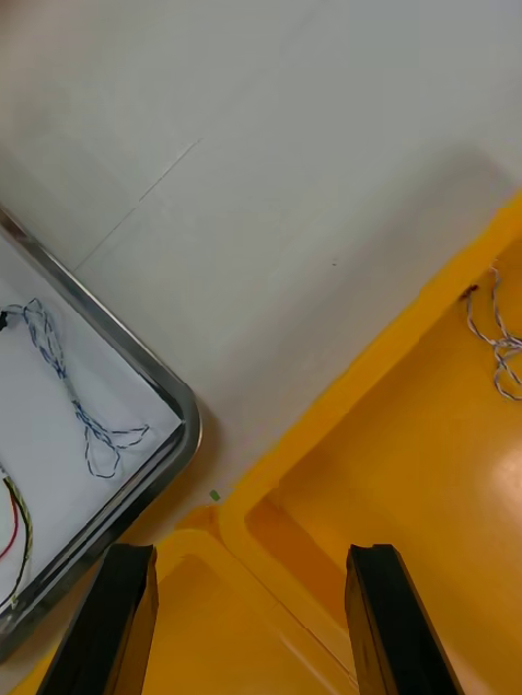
Seen from the camera, the spot at <316, 370> lies at a depth of 0.307 m.
Seen from the camera, the spot at <465, 429> lies at a depth of 0.296 m.
The z-distance from the camera to the spot at <448, 568> is 0.294 m.
The estimated depth of the spot at <142, 111> from the camera is 0.321 m.
The spot at <331, 261> sits 0.307 m from the camera.
